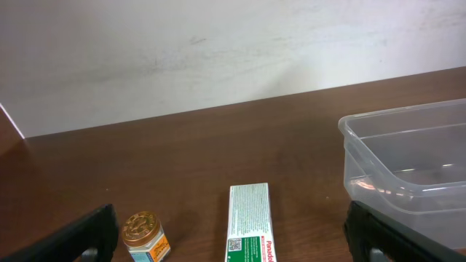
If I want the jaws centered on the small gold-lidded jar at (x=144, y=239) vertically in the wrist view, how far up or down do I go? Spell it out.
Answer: Down: thirteen centimetres
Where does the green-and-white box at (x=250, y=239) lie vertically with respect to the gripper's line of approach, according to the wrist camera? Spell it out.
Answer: Down: thirteen centimetres
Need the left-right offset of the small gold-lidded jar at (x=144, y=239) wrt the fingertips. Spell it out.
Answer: Left: nine centimetres
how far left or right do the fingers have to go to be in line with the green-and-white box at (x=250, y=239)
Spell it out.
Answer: Right: two centimetres
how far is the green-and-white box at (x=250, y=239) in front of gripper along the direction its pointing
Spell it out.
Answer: Ten centimetres
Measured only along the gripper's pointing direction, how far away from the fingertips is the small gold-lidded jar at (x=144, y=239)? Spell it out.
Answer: Nine centimetres
